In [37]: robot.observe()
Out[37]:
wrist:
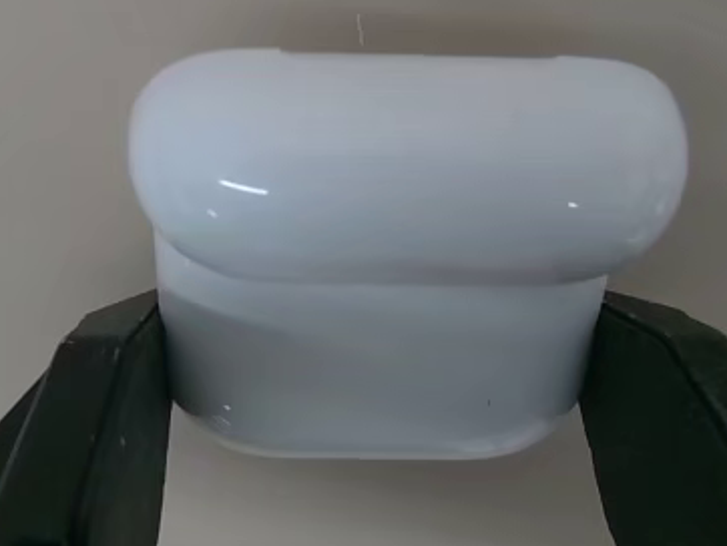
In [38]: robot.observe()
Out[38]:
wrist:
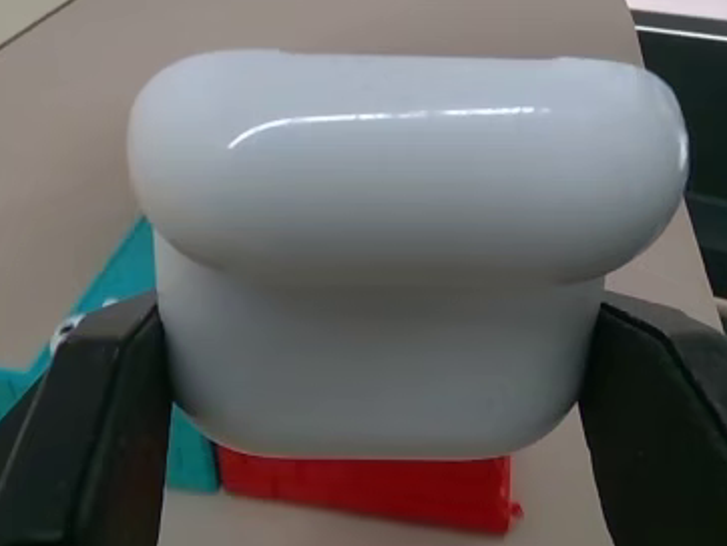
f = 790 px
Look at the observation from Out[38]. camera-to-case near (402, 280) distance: 2.9 inches
